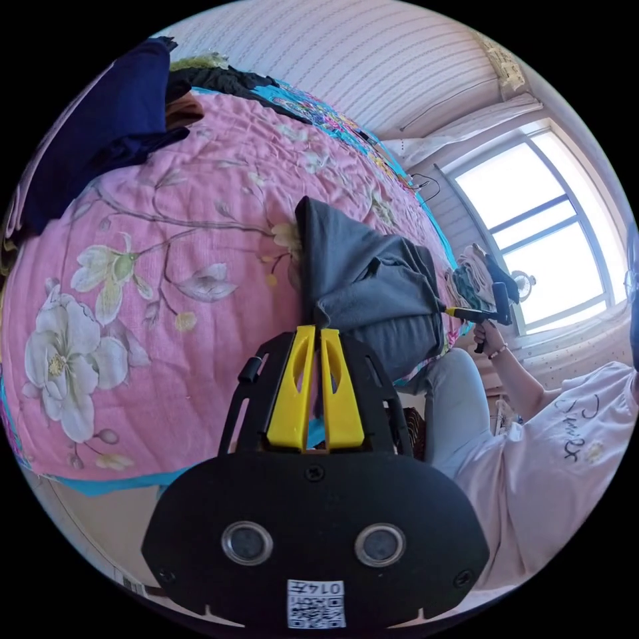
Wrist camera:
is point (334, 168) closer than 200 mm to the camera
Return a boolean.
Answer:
false
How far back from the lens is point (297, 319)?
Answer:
approximately 205 mm
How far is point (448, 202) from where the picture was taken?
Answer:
approximately 1462 mm
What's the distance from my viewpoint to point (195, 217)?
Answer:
approximately 149 mm
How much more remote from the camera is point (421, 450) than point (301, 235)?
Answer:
approximately 135 mm
